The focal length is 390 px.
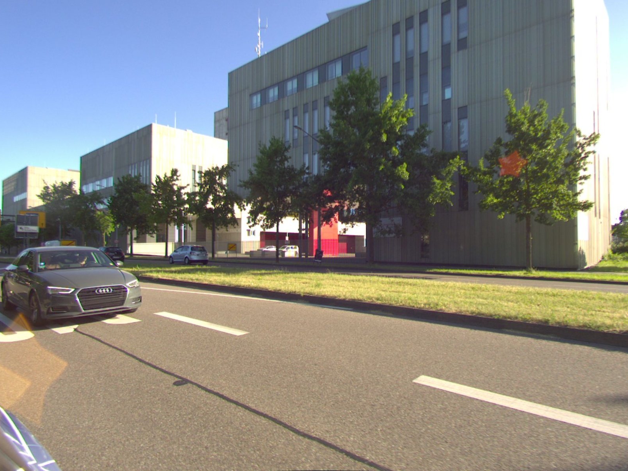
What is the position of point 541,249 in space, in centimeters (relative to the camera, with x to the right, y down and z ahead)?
(1512, 93, 2551)

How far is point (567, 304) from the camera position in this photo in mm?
7459

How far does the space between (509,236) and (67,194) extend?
7561 cm

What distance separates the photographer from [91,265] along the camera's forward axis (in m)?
9.30

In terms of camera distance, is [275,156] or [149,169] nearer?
[275,156]

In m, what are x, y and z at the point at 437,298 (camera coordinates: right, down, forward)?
(2.61, 1.31, 8.22)

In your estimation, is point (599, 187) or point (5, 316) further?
point (599, 187)

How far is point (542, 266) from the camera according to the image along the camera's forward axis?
25.5m

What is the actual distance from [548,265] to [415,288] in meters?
19.4

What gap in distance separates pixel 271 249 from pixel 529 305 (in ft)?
125

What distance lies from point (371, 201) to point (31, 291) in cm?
2144

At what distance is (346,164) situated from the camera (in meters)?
25.6

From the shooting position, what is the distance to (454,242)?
29662 millimetres

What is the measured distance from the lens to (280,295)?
997 cm

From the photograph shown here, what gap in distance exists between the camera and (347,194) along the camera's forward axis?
27.8 m

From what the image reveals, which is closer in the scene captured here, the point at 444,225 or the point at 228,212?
the point at 444,225

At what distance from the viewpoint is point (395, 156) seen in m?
22.8

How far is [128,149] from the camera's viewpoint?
72.5m

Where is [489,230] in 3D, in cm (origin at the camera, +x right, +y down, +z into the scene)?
(1269, -31, 2790)

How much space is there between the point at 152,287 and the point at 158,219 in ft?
119

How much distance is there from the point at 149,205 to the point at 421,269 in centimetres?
3429

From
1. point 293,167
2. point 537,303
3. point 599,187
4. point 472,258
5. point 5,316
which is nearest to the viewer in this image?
point 537,303

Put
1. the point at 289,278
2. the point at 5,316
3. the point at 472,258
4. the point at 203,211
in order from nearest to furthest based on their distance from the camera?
1. the point at 5,316
2. the point at 289,278
3. the point at 472,258
4. the point at 203,211
